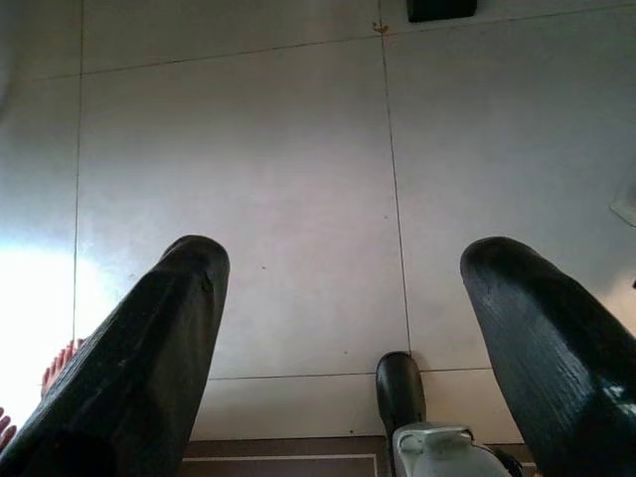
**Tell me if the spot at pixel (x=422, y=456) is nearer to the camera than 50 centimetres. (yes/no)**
yes

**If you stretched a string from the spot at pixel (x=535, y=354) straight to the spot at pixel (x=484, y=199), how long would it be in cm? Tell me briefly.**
The distance is about 61.7 centimetres.

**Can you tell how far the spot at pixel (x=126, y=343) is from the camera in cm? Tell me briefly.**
Roughly 6.0 centimetres.

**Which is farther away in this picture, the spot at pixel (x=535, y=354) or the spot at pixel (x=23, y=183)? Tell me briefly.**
the spot at pixel (x=23, y=183)

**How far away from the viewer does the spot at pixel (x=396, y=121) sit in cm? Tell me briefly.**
Roughly 67.1 centimetres.

